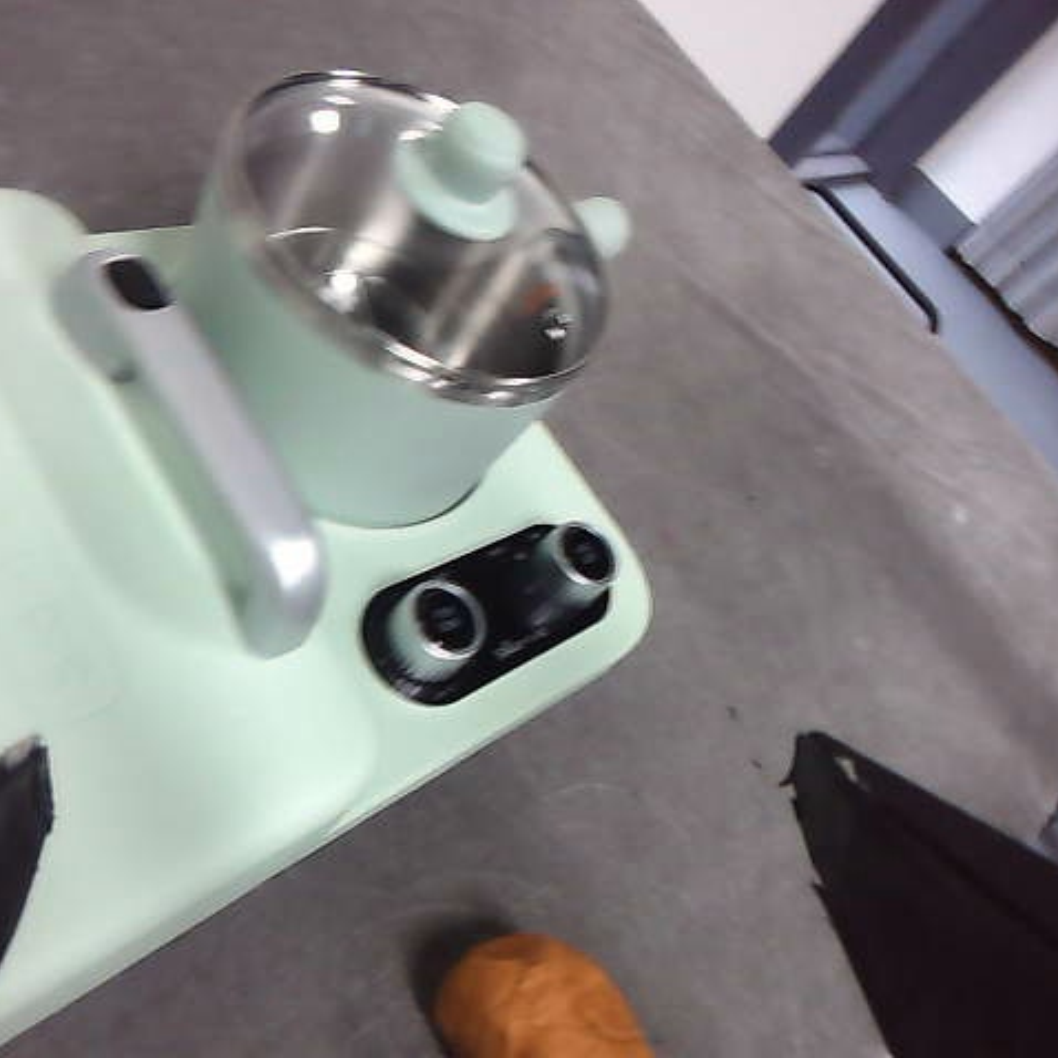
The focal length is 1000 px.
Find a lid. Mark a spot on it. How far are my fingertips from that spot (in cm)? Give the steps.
Where the fingertips would meet: at (432, 769), depth ≈ 12.3 cm
Lid: at (419, 229), depth ≈ 36.2 cm
Forward = object depth − fingertip depth = 36.2 − 12.3 = 23.9 cm
Right of the fingertips ≈ -0.3 cm
Down from the fingertips ≈ -13.7 cm
Distance = √(forward² + right² + down²) = √(23.9² + (-0.3)² + (-13.7)²) = 27.5 cm
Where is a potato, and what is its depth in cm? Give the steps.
Position in the image: (541, 997)
Edge pixels: (437, 994), (623, 994)
Size in the image = 623 − 437 = 186 px
Physical size ≈ 6.7 cm
Distance = focal length × physical size ÷ size in the image = 1000 × 6.7 ÷ 186 = 36.0 cm
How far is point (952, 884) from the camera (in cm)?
8.9
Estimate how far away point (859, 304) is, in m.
0.847
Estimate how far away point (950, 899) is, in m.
0.089
